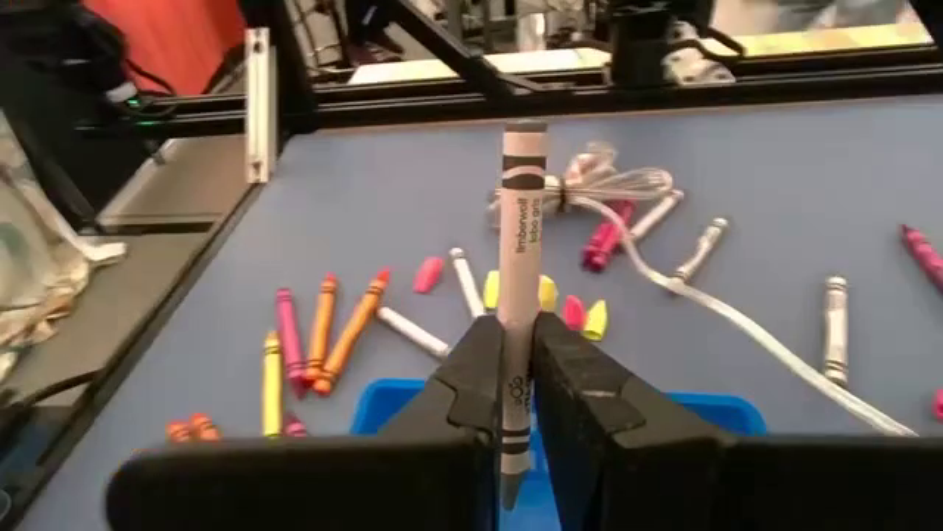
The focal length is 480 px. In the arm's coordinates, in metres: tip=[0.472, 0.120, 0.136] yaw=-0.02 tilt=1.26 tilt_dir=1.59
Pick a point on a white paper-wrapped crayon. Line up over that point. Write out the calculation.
White paper-wrapped crayon: pixel (519, 221)
Where the gripper would land: (515, 345)
Offset right in the picture ≈ 0.003 m
Offset up in the picture ≈ 0.005 m
Picture right, in the arm's axes = (cos(yaw), sin(yaw)) = (cos(-0.02), sin(-0.02)) = (1.000, -0.020)
Picture up, in the arm's axes = (-sin(yaw), cos(yaw)) = (0.020, 1.000)
Move = offset right · picture right + offset up · picture up = 0.003 · (1.000, -0.020) + 0.005 · (0.020, 1.000) = (0.003, 0.005) m
New position = tip + move = (0.472, 0.120) + (0.003, 0.005) = (0.475, 0.125) m
Distance to move = √(0.003² + 0.005²) = 0.006 m
Lined up already (within 0.02 m)? 0.006 < 0.02, so yes
